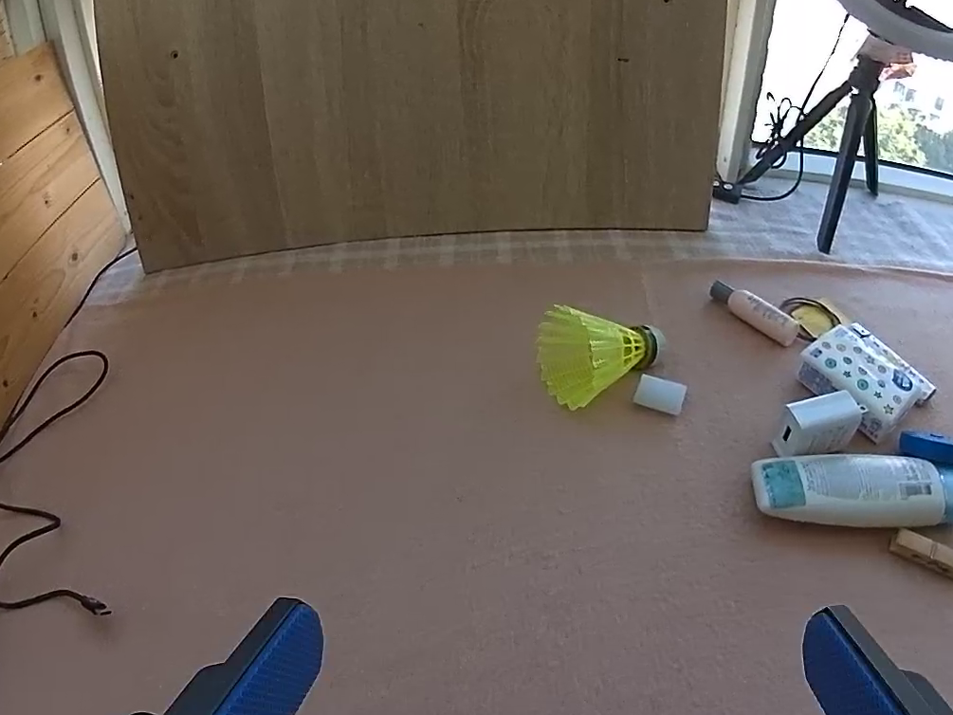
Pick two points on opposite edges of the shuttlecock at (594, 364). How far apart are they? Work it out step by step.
Physical span ≈ 5.3 cm
Edges: (585, 405), (605, 319)
Apparent span = √((605 - 585)² + (405 - 319)²) = 88 px
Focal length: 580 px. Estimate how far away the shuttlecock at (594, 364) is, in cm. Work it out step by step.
Distance = focal length × physical span / apparent span = 580 × 5.3 / 88 = 34.9 cm
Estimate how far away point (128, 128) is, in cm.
38.7
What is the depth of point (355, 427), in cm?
35.4
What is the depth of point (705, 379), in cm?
38.6
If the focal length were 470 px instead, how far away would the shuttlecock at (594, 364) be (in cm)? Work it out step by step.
Distance = focal length × physical span / apparent span = 470 × 5.3 / 88 = 28.3 cm
